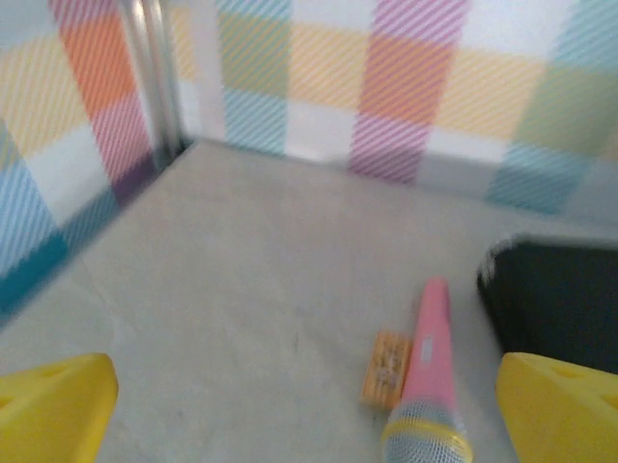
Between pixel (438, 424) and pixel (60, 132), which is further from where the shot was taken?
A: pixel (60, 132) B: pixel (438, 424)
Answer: A
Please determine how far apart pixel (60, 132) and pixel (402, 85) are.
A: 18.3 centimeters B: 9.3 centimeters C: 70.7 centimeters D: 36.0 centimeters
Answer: D
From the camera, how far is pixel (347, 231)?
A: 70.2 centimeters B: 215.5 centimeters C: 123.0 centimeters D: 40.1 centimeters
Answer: D
